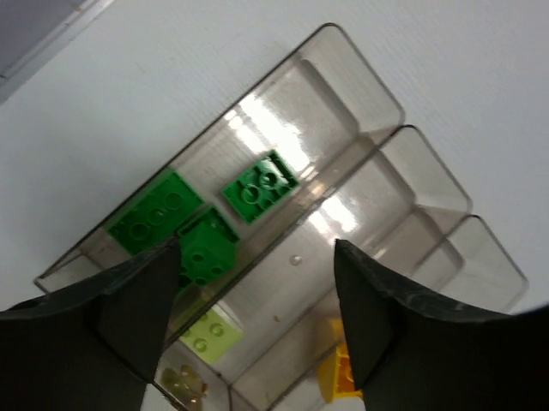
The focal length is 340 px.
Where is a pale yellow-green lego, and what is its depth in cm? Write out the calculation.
Position in the image: (210, 335)
Endpoints: (195, 352), (228, 320)
Size in pixels = sqrt((228 - 195)**2 + (352 - 320)**2) = 46 px
Real size ~ 3.2 cm
Depth = focal length * real size / size in pixels = 340 * 3.2 / 46 = 23.7 cm
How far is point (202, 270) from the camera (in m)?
0.215
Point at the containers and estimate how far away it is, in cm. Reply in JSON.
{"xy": [377, 103], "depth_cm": 26.9}
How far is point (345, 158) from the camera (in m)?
0.272
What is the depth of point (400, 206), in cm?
28.4
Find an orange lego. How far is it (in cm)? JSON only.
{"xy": [336, 377], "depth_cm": 24.2}
